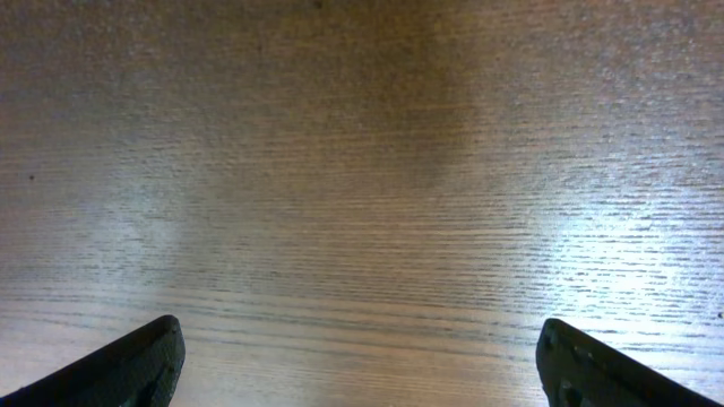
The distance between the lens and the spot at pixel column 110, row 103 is 0.14 meters.
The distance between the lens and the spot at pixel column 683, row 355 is 0.14 meters.
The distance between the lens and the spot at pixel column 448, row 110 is 0.12 meters.
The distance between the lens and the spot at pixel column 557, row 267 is 0.14 meters.
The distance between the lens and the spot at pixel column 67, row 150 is 0.15 meters.
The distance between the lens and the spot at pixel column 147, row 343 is 0.08 meters.
